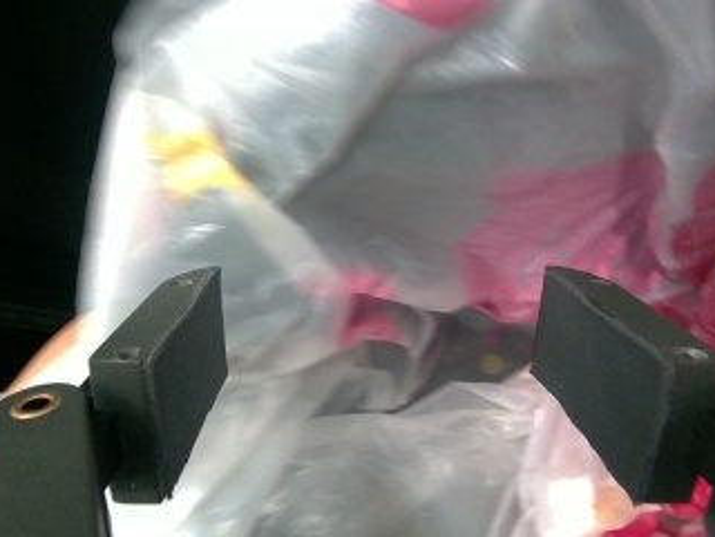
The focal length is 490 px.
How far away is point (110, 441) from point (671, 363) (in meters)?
0.078

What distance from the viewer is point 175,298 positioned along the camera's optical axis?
8.3 centimetres

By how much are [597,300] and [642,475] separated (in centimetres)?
2.8

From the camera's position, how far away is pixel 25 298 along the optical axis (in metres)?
1.056

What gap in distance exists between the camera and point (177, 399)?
0.075 metres

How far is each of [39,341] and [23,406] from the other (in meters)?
1.205

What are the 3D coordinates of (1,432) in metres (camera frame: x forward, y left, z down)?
(0.058, 0.044, 0.020)

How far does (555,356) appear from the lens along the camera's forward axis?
9.5 centimetres

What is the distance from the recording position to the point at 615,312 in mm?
81

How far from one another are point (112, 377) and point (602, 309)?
77 millimetres

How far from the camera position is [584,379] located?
0.086 metres

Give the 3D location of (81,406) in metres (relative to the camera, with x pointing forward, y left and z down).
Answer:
(0.062, 0.036, 0.018)

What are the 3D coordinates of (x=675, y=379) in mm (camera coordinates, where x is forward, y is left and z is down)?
(67, -43, 15)

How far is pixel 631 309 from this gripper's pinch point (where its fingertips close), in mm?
51

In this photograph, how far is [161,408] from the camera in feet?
0.227

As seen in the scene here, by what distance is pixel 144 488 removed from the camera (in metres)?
0.070

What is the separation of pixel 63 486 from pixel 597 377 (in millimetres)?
79

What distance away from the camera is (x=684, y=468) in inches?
2.78
